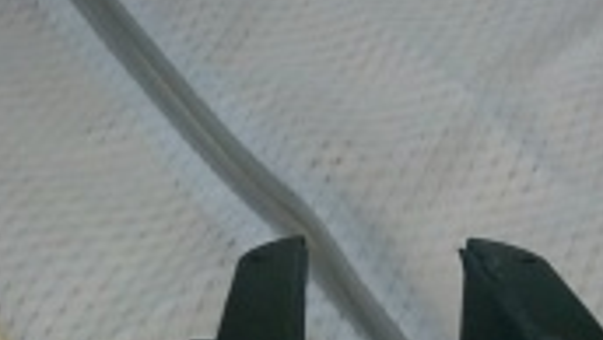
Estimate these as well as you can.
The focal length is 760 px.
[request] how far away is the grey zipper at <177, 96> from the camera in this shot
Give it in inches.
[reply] 10.4
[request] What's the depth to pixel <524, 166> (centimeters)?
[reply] 24.1
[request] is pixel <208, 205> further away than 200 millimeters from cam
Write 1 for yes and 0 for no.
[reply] 1
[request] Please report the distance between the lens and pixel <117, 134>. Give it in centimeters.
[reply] 25.6
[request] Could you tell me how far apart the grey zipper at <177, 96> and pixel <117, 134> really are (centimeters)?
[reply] 2.4
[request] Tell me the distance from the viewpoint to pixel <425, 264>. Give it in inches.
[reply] 8.7
